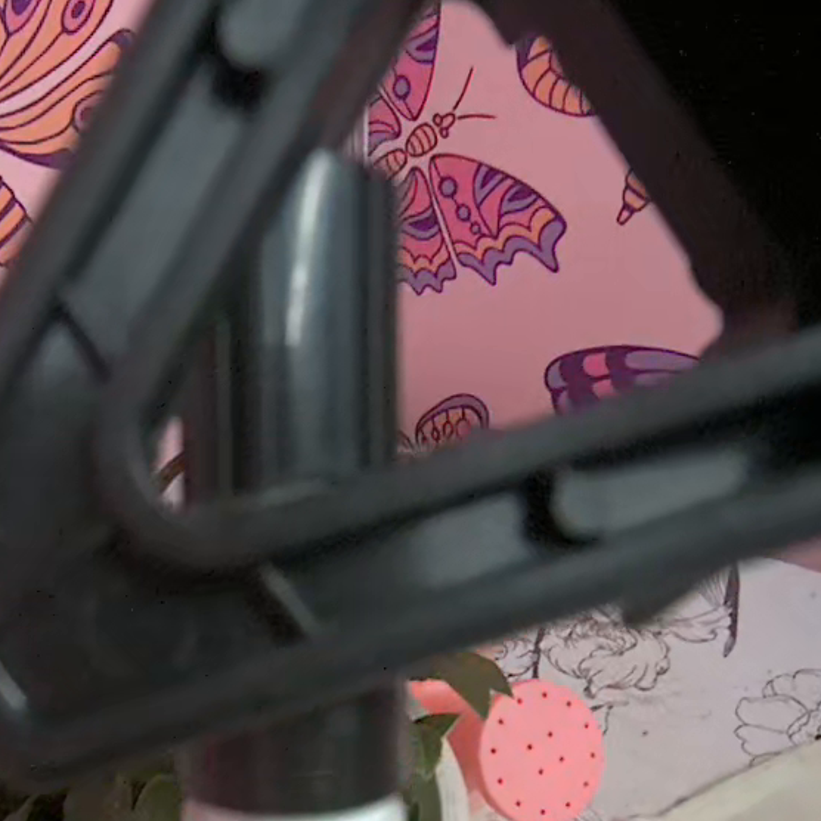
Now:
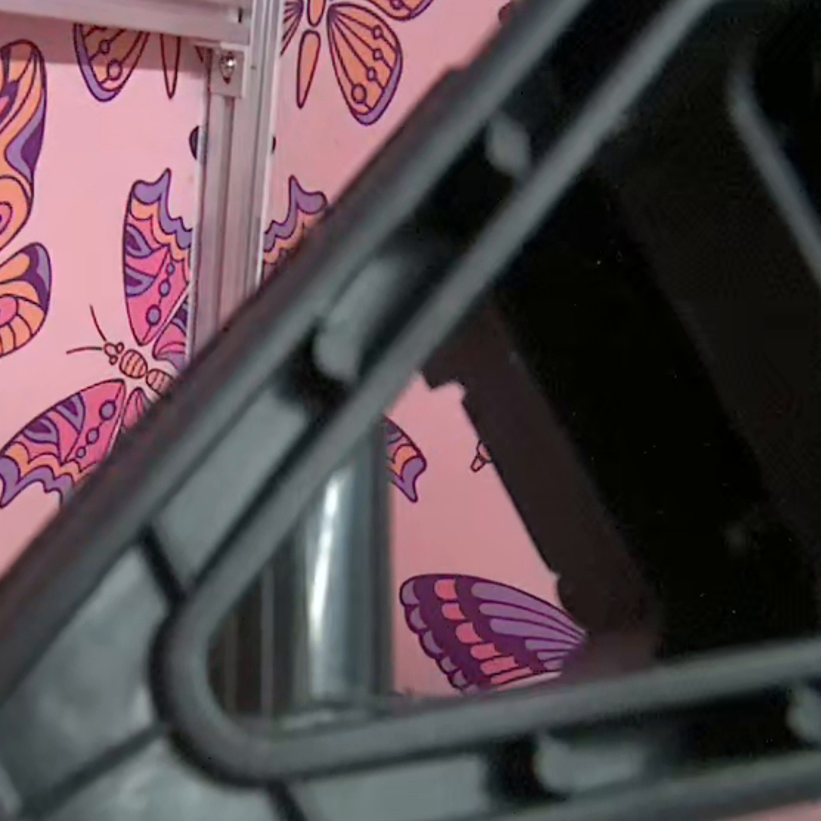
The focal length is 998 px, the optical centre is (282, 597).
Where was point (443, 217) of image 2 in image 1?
moved
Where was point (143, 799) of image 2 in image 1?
moved
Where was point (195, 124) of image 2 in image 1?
out of view
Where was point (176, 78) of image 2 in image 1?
out of view
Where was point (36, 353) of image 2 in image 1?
hidden
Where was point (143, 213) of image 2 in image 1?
out of view
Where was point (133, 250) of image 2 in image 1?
hidden
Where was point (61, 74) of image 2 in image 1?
out of view
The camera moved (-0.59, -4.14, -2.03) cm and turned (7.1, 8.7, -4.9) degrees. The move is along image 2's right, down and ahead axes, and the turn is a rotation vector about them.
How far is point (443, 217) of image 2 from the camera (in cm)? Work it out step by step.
In image 1: it moved, so can't triangulate
Estimated depth ~ 6.0 cm
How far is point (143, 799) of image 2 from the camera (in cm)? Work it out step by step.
In image 1: it moved, so can't triangulate
Estimated depth ~ 5.3 cm
